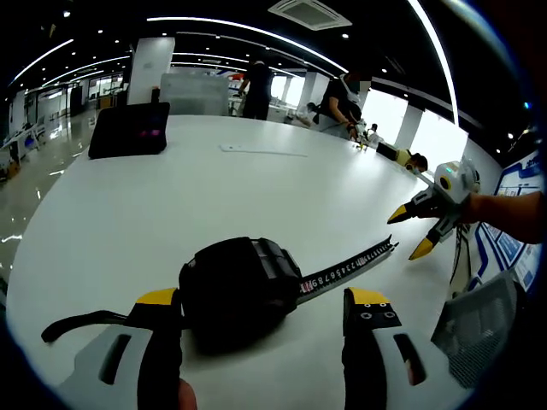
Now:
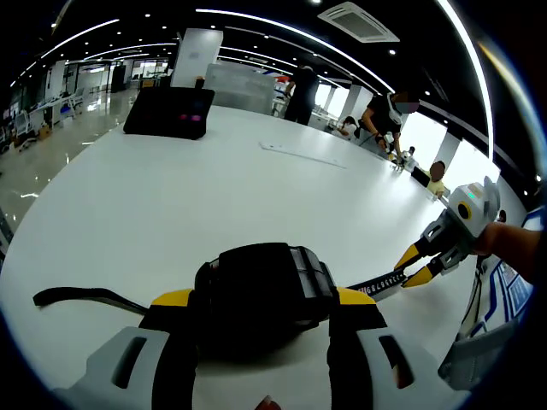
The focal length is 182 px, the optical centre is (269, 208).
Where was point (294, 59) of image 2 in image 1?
[247, 55]
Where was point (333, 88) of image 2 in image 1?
[289, 78]
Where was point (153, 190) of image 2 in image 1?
[126, 212]
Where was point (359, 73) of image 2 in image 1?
[313, 60]
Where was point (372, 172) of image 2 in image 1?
[336, 155]
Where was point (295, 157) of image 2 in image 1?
[257, 154]
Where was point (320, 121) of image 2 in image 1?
[278, 113]
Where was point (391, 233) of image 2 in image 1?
[363, 211]
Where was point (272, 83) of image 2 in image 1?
[226, 82]
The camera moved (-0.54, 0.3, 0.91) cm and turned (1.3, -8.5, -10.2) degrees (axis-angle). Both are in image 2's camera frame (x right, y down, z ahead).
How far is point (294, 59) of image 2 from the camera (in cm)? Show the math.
Same point in image 1: (247, 55)
Lens distortion: too large to triangulate
Depth by eye ≈ 461.0 cm
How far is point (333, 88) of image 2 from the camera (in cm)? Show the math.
Same point in image 1: (289, 78)
Lens distortion: too large to triangulate
Depth by eye ≈ 541.7 cm
